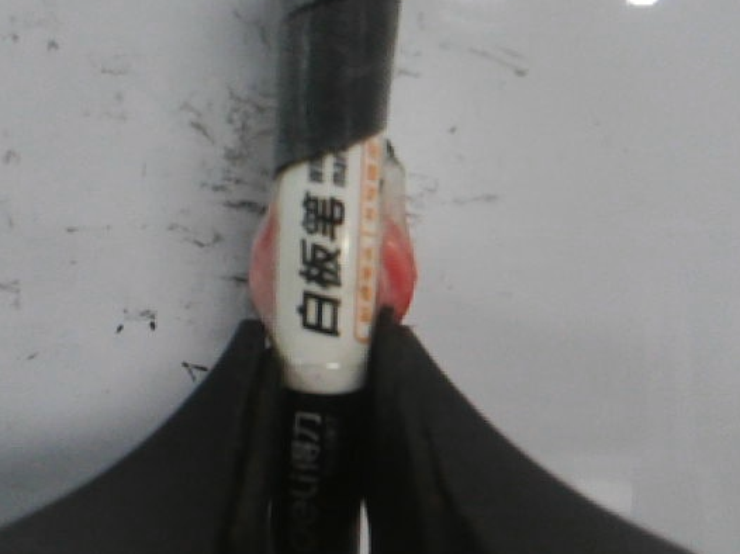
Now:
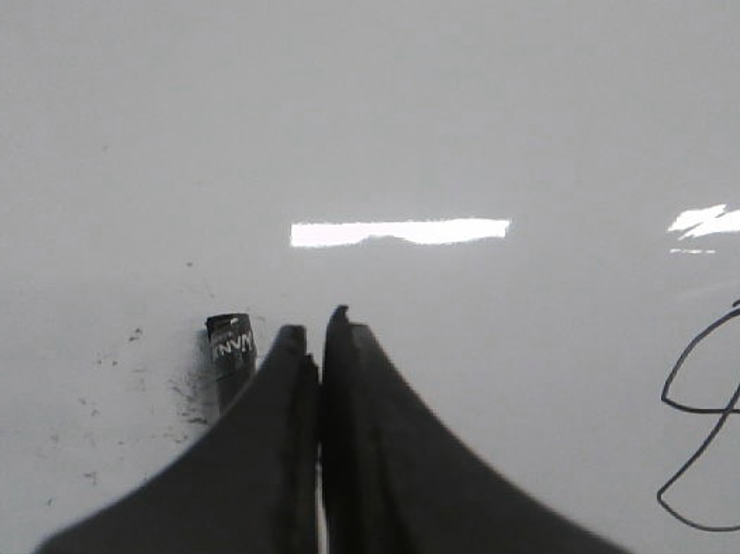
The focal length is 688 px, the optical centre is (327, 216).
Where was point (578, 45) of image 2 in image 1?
out of view
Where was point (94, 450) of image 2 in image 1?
[16, 241]
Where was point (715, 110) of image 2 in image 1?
out of view
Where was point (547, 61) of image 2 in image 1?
out of view
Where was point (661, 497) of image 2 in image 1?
out of view
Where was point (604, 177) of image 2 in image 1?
out of view
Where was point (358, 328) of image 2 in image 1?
on the gripper
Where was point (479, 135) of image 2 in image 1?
out of view
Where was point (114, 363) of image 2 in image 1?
[50, 46]
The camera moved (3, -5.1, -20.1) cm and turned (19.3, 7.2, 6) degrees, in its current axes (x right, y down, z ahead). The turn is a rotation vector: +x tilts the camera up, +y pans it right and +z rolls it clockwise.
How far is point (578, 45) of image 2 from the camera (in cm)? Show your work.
Match in image 1: out of view, so can't triangulate
Estimated depth ≈ 36.0 cm
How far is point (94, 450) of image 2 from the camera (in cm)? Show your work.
Match in image 1: (16, 241)
Lens distortion: small
With the camera's turn undone = (16, 241) rotated by (-19.3, -7.2, -6) degrees = (-110, 541)
Shift in x = -110 - 94 = -204 px
Pixels from centre = -110 - 327 = -437 px
Depth = (focal length × move right - pixels from centre × move ahead) / shift = (688 × 3 - (-437) × (-20.1)) / (-204) = (2064 - 8783.7) / (-204) = -6719.7 / (-204) = 32.9 cm
